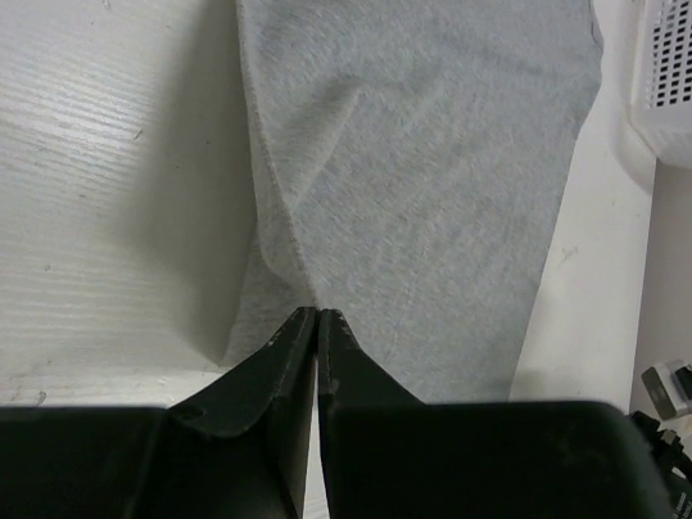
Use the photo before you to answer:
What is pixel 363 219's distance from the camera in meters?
0.284

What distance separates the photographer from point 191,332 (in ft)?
0.687

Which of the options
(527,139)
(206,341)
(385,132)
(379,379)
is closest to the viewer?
(379,379)

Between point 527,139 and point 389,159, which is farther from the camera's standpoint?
point 527,139

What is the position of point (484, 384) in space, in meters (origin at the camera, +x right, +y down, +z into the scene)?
(0.111, 0.100, 0.403)

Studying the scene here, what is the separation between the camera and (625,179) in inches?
25.06

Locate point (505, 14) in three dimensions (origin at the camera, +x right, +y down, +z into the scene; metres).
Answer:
(0.120, -0.185, 0.381)

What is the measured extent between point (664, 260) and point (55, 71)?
2.736 ft

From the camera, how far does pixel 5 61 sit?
0.508 ft

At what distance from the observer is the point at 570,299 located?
1.731ft

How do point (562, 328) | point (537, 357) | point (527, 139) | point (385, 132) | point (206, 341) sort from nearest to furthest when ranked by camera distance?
point (206, 341) → point (385, 132) → point (527, 139) → point (537, 357) → point (562, 328)

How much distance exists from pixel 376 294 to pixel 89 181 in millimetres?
170

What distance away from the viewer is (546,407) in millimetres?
34

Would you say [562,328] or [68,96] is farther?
[562,328]

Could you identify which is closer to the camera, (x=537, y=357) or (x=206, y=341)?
(x=206, y=341)

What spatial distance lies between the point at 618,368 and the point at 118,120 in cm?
69.6

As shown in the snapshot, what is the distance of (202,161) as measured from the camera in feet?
0.682

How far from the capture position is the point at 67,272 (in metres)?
0.172

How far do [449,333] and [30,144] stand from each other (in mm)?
280

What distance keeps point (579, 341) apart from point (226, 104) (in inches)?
19.21

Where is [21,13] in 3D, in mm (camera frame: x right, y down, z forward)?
(-105, -79, 157)

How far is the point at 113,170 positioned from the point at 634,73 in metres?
0.656

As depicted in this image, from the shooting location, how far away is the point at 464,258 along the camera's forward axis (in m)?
0.365
